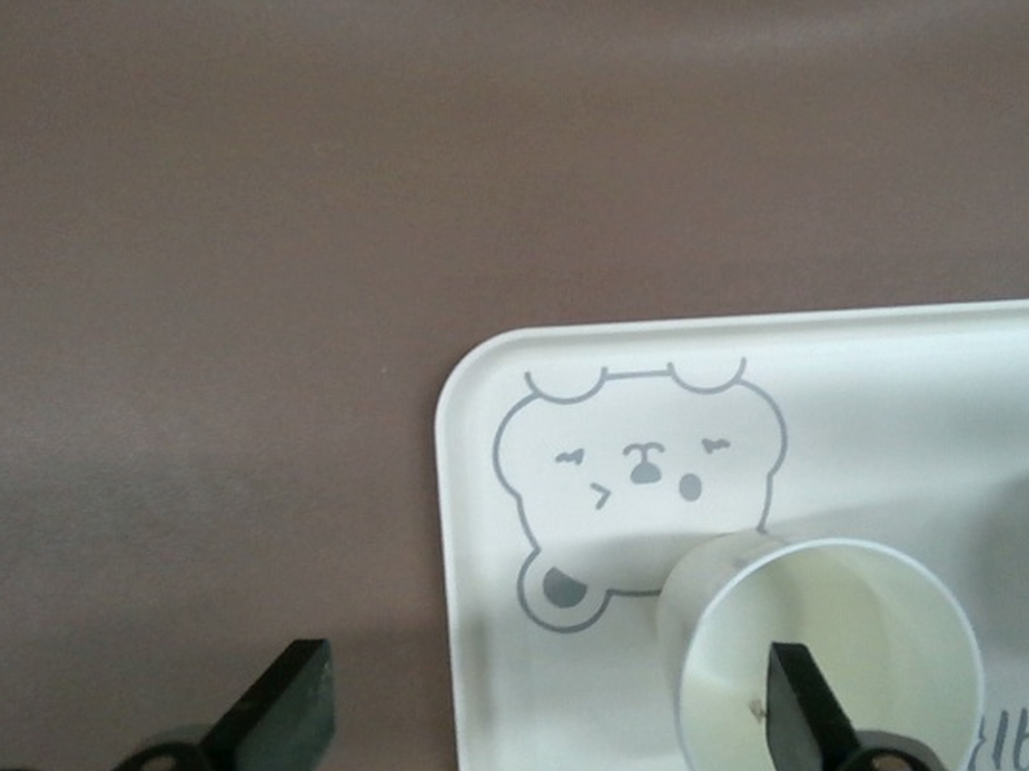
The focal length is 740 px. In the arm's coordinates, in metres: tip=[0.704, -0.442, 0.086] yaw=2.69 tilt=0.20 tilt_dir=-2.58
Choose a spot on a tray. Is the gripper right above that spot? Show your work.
Tray: at (936, 432)
Where the gripper would land: (539, 606)
Gap right in the image: about 0.145 m
Gap up in the image: about 0.057 m
Image right, in the arm's axes = (cos(yaw), sin(yaw)) = (cos(2.69), sin(2.69)) = (-0.900, 0.436)
Image up, in the arm's axes = (-sin(yaw), cos(yaw)) = (-0.436, -0.900)
Move = gap right * image right + gap up * image up = 0.145 * (-0.900, 0.436) + 0.057 * (-0.436, -0.900) = (-0.155, 0.012) m
Target = tip + move = (0.704, -0.442) + (-0.155, 0.012) = (0.549, -0.430) m
Length of the move = sqrt((-0.155)^2 + 0.012^2) = 0.155 m
Lined up (within 0.02 m)? 0.155 >= 0.02, so no
